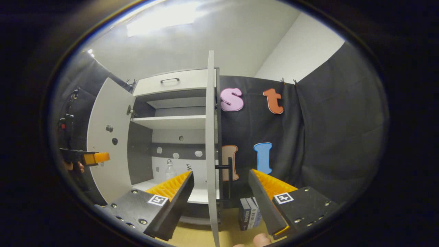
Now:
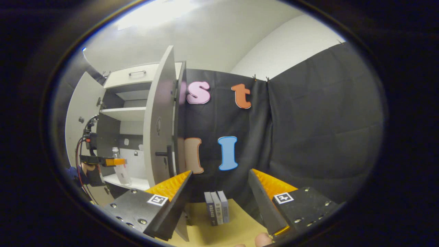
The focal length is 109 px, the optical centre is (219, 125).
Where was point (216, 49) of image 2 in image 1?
[238, 54]
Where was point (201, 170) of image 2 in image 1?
[236, 177]
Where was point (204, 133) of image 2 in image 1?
[240, 140]
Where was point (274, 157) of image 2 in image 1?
[306, 162]
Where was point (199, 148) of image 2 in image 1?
[236, 156]
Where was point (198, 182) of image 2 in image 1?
[234, 188]
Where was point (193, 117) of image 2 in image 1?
[229, 124]
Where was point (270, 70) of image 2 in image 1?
[296, 73]
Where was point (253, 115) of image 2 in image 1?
[286, 120]
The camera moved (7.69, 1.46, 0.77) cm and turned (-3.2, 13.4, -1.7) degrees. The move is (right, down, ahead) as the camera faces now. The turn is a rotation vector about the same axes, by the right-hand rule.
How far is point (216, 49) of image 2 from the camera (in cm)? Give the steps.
In image 1: (238, 54)
Lens distortion: too large to triangulate
Estimated depth ≈ 152.2 cm
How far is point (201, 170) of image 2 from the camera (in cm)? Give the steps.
In image 1: (236, 177)
Lens distortion: too large to triangulate
Estimated depth ≈ 75.7 cm
